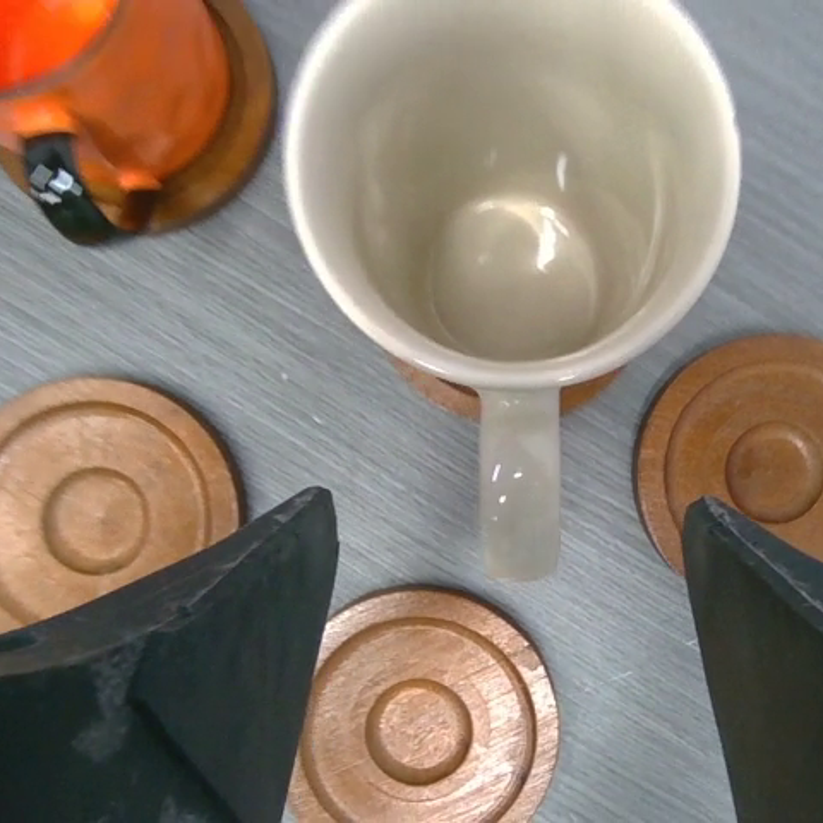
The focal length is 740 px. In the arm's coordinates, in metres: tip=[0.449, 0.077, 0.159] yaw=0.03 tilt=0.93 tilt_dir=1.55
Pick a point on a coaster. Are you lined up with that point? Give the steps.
Coaster: at (770, 427)
Where the gripper would land if lowered vertically: (503, 506)
Error right in the picture ~ 0.113 m
Error up in the picture ~ 0.024 m
Picture right, in the arm's axes = (cos(yaw), sin(yaw)) = (cos(0.03), sin(0.03)) = (1.000, 0.030)
Picture up, in the arm's axes = (-sin(yaw), cos(yaw)) = (-0.030, 1.000)
Move = error right * picture right + error up * picture up = 0.113 * (1.000, 0.030) + 0.024 * (-0.030, 1.000) = (0.112, 0.027) m
New position = tip + move = (0.449, 0.077) + (0.112, 0.027) = (0.561, 0.104) m
Distance to move = sqrt(0.112**2 + 0.027**2) = 0.115 m
Lined up (within 0.02 m)? 0.115 >= 0.02, so no
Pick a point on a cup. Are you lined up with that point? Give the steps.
Cup: at (513, 129)
Where the gripper would land if lowered vertically: (503, 506)
Error right in the picture ~ 0.004 m
Error up in the picture ~ 0.102 m
Picture right, in the arm's axes = (cos(yaw), sin(yaw)) = (cos(0.03), sin(0.03)) = (1.000, 0.030)
Picture up, in the arm's axes = (-sin(yaw), cos(yaw)) = (-0.030, 1.000)
Move = error right * picture right + error up * picture up = 0.004 * (1.000, 0.030) + 0.102 * (-0.030, 1.000) = (0.001, 0.102) m
New position = tip + move = (0.449, 0.077) + (0.001, 0.102) = (0.450, 0.179) m
Distance to move = sqrt(0.001**2 + 0.102**2) = 0.102 m
Lined up (within 0.02 m)? 0.102 >= 0.02, so no
